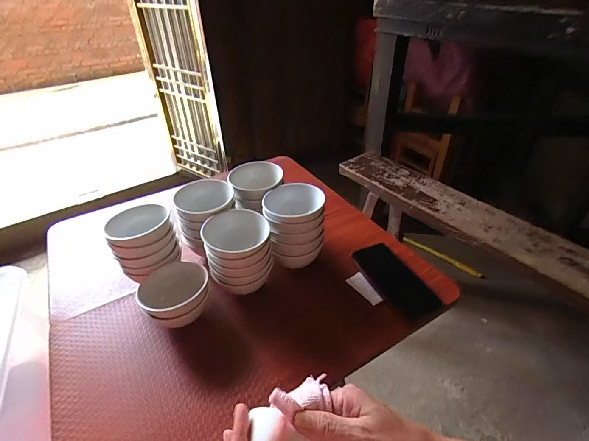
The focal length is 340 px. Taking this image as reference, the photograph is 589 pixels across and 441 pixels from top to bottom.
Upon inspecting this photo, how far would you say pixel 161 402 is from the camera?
417mm

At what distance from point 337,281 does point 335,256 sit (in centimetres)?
6.2

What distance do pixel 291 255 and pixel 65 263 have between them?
41.5 centimetres

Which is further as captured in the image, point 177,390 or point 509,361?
point 509,361

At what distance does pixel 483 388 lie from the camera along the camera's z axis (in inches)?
37.51

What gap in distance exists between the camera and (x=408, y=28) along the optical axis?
0.744 meters

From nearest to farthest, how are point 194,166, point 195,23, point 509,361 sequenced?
point 509,361 → point 195,23 → point 194,166

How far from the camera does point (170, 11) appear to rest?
1244 millimetres

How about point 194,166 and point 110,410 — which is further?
point 194,166

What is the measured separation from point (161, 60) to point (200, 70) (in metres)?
0.283

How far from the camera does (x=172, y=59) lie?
53.77 inches

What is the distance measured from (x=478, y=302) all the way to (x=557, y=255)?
61.4 cm

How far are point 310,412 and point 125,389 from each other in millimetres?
280

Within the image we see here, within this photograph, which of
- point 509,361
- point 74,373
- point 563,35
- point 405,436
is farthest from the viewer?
point 509,361

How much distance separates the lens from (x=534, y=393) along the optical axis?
3.074 ft

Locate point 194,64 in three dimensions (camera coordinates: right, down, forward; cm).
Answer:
(-38.2, -59.7, 128.4)

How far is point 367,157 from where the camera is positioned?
95.5 cm

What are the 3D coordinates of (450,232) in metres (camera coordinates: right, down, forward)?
(0.339, 0.025, 0.732)

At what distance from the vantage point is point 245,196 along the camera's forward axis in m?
0.575

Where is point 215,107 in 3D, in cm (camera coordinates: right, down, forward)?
(-30.6, -43.9, 130.4)

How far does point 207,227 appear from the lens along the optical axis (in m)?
0.498

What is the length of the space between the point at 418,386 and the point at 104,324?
0.840m

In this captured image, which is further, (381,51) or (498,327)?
(498,327)
